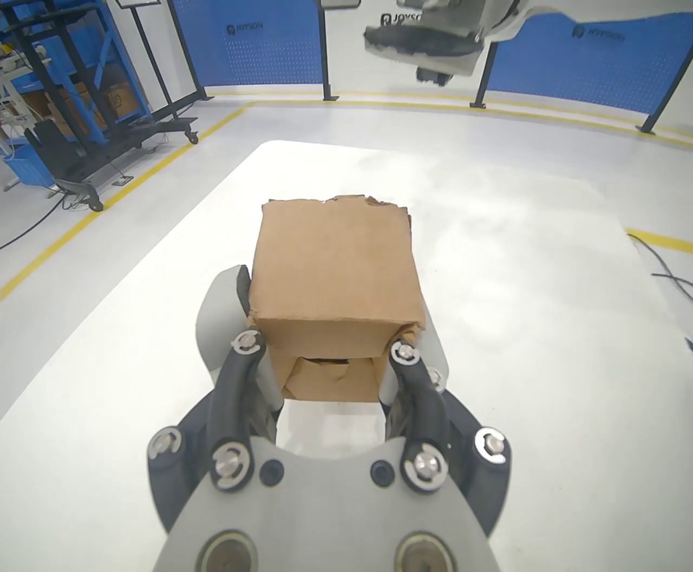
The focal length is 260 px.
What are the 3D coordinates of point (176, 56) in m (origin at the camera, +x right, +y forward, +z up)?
(-1.554, 2.410, 2.348)

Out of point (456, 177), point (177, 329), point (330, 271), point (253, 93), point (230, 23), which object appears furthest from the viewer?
point (253, 93)

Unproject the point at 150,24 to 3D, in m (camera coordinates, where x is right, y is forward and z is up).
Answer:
(-1.617, 2.065, 2.390)

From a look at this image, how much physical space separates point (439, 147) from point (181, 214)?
68.37 inches

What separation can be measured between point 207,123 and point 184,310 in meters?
2.748

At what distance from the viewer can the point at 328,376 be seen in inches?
5.16

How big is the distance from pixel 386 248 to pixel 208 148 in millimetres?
2349

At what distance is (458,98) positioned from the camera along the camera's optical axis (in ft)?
7.238

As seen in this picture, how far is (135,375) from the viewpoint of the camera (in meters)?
0.213

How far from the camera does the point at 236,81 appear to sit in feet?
8.517

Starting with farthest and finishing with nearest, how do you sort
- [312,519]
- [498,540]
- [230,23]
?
[230,23], [498,540], [312,519]

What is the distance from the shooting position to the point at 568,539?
0.422 feet

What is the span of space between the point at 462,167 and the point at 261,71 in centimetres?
296.9

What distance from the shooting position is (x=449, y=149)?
1763mm

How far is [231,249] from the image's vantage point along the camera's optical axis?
0.312 meters

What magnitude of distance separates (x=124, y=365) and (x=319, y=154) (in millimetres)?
424

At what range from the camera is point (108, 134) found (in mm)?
1914

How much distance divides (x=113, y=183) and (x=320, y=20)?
208.4 cm

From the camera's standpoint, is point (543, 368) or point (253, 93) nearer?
point (543, 368)

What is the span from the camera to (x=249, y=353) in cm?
8.5

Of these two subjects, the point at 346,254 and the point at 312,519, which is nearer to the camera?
the point at 312,519

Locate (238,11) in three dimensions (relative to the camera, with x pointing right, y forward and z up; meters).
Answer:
(-0.817, 2.096, 2.463)

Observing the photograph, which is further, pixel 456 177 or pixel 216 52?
pixel 216 52
